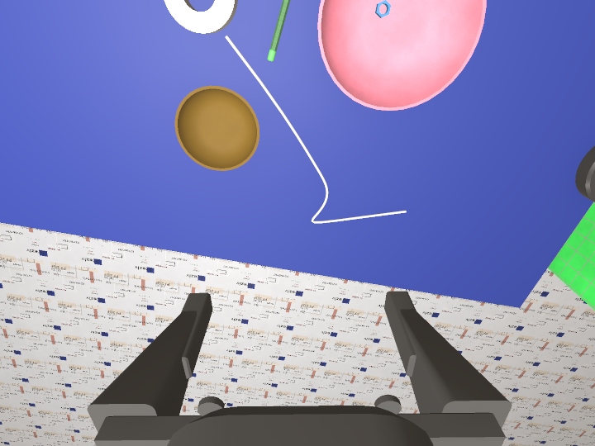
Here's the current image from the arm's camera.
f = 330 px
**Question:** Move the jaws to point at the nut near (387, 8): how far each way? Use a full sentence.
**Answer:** Depth aside, aligning with the nut near (387, 8) needs a move of 89 millimetres to the right and 111 millimetres up.

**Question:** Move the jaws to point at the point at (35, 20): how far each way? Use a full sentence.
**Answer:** Depth aside, aligning with the point at (35, 20) needs a move of 264 millimetres to the left and 101 millimetres up.

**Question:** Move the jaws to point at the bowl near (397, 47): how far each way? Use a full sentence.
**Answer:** Depth aside, aligning with the bowl near (397, 47) needs a move of 105 millimetres to the right and 77 millimetres up.

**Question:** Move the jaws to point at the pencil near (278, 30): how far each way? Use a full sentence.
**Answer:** Depth aside, aligning with the pencil near (278, 30) needs a move of 18 millimetres to the left and 92 millimetres up.

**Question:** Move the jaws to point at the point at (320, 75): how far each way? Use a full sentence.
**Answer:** Depth aside, aligning with the point at (320, 75) needs a move of 26 millimetres to the right and 50 millimetres up.

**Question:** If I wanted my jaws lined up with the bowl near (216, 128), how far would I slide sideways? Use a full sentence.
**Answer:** Measured sideways from the fingers, the position of the bowl near (216, 128) is 92 millimetres to the left.

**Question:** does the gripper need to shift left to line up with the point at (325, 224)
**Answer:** No.

